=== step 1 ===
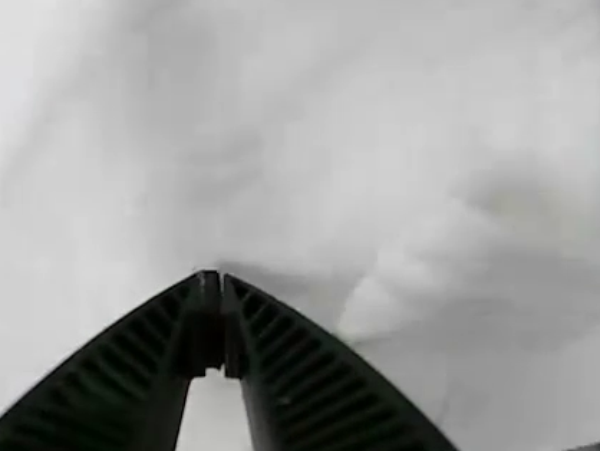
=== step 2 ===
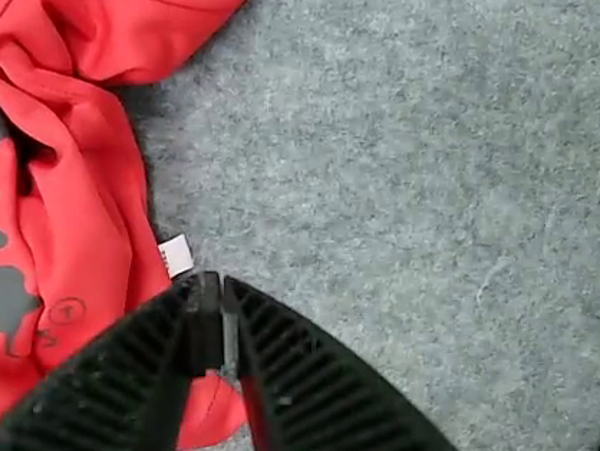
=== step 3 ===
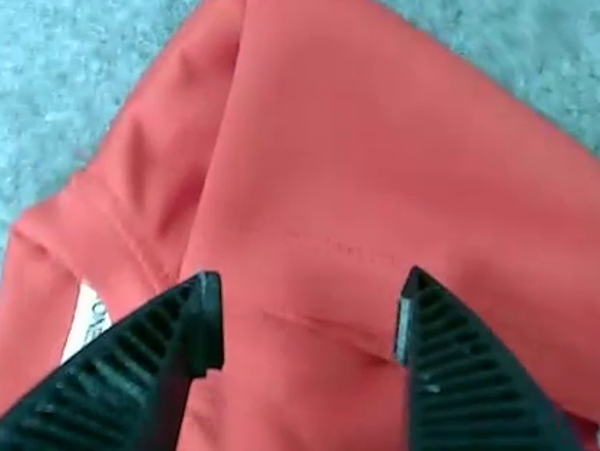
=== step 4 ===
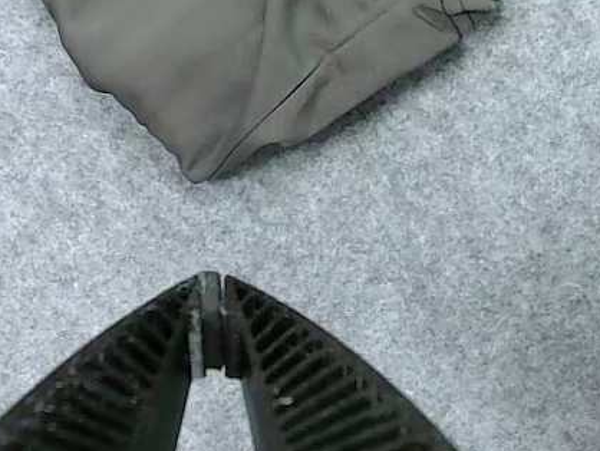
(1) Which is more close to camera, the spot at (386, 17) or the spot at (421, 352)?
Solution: Between the spot at (386, 17) and the spot at (421, 352), the lens is nearest to the spot at (386, 17).
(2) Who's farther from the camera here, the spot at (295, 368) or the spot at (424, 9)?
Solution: For the spot at (295, 368) versus the spot at (424, 9), the deeper object is the spot at (424, 9).
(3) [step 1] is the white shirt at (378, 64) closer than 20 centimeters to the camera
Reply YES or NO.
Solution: YES
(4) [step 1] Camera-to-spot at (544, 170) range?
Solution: Seen from the camera, the spot at (544, 170) lies at a depth of 14.0 centimeters.
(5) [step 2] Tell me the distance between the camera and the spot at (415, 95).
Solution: Relative to the camera, the spot at (415, 95) sits at a depth of 24.8 centimeters.
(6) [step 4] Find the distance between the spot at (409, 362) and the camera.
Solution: The spot at (409, 362) has a depth from the camera of 29.5 centimeters.
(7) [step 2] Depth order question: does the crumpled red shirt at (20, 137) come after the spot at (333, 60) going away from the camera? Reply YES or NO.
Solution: NO
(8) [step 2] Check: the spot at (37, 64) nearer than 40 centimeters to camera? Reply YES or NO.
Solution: YES
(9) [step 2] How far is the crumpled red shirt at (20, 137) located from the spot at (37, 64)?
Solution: Measured point to point, the crumpled red shirt at (20, 137) and the spot at (37, 64) are 2.3 centimeters apart.
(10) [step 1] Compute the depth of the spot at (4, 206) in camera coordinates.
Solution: Measured from the camera, the spot at (4, 206) is 13.7 centimeters away.
